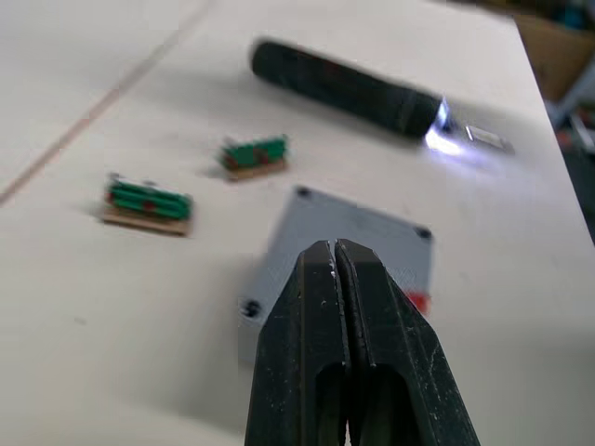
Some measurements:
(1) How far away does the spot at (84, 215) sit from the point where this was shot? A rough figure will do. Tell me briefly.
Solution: Around 22 centimeters.
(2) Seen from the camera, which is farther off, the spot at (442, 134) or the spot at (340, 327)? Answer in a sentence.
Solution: The spot at (442, 134) is the more distant one.
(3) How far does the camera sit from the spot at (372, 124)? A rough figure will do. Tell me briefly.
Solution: Looks like 32 centimeters.
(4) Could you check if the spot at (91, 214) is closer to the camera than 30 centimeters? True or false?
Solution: true
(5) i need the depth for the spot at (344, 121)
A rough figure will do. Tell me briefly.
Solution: Roughly 32 centimeters from the viewpoint.
